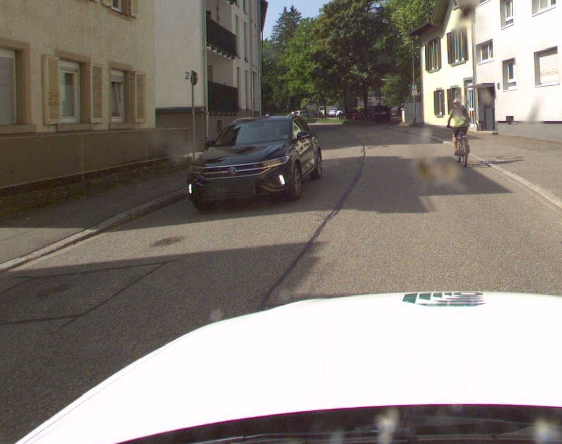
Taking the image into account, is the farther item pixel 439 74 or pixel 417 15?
pixel 417 15

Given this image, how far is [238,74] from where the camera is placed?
28.0 meters

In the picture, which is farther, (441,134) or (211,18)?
(211,18)

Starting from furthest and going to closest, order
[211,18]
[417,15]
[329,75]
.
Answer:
[329,75] > [417,15] > [211,18]

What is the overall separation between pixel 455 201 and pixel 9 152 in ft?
27.4

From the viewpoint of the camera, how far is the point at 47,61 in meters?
11.7

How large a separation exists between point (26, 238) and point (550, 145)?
14.0 m

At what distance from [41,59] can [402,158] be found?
8.92 metres

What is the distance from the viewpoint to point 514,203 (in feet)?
23.2

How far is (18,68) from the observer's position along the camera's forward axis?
441 inches

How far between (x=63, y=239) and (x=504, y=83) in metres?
18.0

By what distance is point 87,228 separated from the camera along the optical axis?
8810 mm

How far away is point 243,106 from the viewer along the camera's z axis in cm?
2897

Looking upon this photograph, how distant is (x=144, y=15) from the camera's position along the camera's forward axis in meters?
15.6

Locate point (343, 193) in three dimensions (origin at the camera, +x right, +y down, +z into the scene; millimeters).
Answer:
(1166, -485, 9238)

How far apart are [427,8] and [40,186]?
33616 mm

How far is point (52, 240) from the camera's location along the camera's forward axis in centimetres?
831

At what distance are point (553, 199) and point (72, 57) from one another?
10.9 m

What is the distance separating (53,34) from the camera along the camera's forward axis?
1187 centimetres

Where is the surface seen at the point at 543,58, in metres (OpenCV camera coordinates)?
(9.87, -5.90, 16.37)

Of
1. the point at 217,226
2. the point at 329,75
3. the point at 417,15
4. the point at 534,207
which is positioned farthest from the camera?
the point at 329,75

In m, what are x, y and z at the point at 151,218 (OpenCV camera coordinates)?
(-1.99, -0.14, 9.43)

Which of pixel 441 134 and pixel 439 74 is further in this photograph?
pixel 439 74
